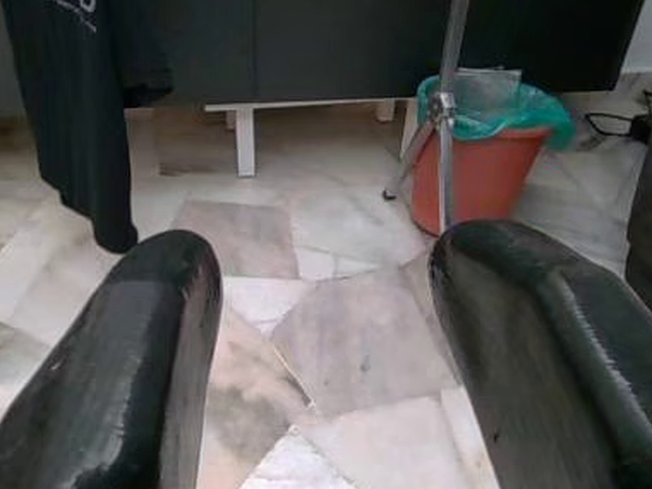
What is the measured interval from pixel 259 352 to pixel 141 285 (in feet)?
3.193

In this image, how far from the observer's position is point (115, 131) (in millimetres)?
918

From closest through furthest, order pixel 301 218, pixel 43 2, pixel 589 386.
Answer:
pixel 589 386, pixel 43 2, pixel 301 218

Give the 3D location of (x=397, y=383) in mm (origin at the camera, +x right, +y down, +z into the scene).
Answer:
(102, 203, 998)

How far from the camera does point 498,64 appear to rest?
1.316m

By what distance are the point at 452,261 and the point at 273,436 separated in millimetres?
867

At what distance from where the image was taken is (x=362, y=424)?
93.8 cm

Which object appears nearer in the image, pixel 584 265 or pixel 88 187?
pixel 584 265

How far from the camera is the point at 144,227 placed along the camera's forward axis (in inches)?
49.37

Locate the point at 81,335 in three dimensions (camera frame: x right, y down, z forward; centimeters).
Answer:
(-2.5, 0.9, 6.8)

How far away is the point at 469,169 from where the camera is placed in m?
1.153

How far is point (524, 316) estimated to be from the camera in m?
0.074

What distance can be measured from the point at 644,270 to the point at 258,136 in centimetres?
80.9

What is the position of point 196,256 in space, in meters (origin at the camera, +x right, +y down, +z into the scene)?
(-0.016, 0.002, 0.084)

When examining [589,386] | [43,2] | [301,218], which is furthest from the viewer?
[301,218]

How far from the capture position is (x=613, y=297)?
72mm

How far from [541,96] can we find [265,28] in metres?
0.481

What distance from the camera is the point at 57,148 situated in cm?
102.6

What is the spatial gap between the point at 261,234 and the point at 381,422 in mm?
451

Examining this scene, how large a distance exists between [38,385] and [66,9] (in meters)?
0.905

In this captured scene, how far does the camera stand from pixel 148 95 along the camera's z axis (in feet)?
3.046

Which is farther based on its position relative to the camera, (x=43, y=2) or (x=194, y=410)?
(x=43, y=2)

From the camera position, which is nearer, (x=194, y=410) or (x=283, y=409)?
(x=194, y=410)
